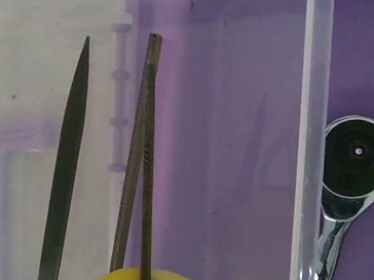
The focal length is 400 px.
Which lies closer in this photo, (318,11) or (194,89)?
(318,11)

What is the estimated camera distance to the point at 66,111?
130mm

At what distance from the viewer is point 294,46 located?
0.178 metres

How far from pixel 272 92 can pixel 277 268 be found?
78 millimetres

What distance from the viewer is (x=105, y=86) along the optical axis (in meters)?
0.132

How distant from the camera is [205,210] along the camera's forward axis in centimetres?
19.6

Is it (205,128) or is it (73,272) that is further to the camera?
(73,272)

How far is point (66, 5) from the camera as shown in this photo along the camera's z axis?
0.708ft

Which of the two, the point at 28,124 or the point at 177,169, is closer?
the point at 177,169

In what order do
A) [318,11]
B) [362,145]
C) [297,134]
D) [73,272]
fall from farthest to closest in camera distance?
[73,272], [297,134], [362,145], [318,11]

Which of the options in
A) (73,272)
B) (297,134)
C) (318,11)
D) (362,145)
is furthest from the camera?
(73,272)

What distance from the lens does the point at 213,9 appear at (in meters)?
0.189

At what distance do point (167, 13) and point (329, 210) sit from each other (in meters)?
0.115

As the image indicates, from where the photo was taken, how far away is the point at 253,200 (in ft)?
0.616

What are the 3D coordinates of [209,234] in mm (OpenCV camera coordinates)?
(10, 45, 196)

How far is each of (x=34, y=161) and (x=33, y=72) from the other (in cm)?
5.3

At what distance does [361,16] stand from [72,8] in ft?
0.462

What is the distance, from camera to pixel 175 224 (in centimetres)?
20.1

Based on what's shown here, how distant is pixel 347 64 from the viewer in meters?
0.171

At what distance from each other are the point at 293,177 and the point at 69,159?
0.325 feet

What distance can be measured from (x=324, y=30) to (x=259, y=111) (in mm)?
100

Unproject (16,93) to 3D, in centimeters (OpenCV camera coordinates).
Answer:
(-10.3, -2.8, 23.2)

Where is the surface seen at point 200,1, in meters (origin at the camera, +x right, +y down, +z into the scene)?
(0.006, -0.065, 0.191)
